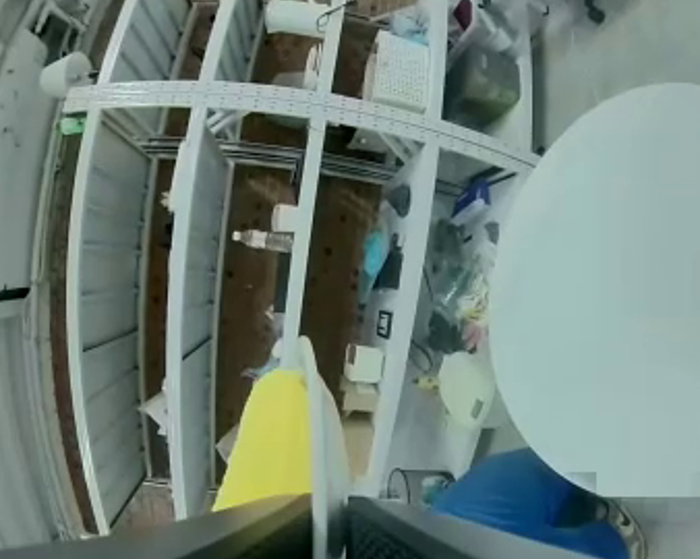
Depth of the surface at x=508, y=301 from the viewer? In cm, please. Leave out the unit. 49.4
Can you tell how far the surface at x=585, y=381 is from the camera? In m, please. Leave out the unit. 0.321
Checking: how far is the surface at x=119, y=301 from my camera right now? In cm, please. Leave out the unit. 127.8
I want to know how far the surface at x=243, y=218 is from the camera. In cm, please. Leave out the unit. 161.7
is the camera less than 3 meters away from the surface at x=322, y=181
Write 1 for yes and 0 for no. 1
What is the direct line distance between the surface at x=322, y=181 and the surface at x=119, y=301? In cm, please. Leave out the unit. 118.5
